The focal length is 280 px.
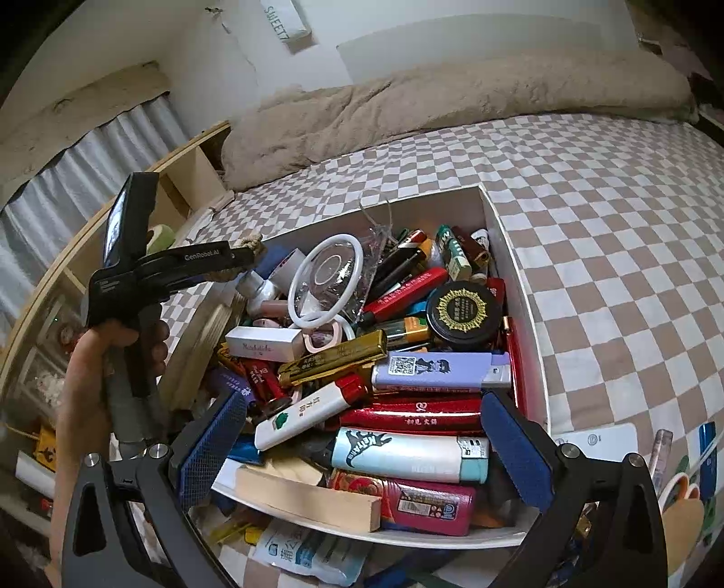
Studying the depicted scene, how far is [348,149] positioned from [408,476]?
89.7 centimetres

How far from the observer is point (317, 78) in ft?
2.77

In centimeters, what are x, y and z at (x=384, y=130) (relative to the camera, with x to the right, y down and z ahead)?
(6.2, -55.7, 73.5)

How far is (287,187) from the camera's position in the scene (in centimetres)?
78.0

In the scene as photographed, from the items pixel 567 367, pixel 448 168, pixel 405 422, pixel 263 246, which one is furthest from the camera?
pixel 448 168

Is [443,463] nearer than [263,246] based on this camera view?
Yes

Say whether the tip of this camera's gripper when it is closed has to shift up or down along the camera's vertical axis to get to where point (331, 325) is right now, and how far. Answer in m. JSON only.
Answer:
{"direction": "up", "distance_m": 0.026}

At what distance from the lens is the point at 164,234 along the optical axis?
0.76 meters

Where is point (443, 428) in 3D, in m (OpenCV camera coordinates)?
(0.041, 0.060, 0.131)

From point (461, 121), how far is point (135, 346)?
888 mm

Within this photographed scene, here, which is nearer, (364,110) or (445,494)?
(445,494)

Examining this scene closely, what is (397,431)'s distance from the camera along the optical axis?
0.452ft

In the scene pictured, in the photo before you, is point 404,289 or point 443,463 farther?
point 404,289

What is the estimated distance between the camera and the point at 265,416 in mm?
165

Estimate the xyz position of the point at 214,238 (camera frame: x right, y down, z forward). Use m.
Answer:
(-0.437, -0.211, 0.712)

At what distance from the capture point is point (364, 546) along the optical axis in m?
0.15

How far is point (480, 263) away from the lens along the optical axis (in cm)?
19.2

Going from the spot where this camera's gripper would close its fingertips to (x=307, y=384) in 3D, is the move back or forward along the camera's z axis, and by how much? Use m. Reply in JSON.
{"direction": "forward", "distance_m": 0.042}

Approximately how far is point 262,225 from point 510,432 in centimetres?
69.4

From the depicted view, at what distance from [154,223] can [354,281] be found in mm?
1151

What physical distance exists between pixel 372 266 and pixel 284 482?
0.16 m

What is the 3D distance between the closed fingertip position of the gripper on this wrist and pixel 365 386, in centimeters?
2.7

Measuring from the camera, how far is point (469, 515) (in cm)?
9.6

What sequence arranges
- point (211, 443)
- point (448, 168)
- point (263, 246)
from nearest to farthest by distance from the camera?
point (211, 443) < point (263, 246) < point (448, 168)

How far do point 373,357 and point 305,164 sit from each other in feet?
2.92

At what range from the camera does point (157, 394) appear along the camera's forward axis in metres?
0.17

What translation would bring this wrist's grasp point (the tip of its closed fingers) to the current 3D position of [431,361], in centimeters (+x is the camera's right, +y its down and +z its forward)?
(3.6, -0.9, 2.0)
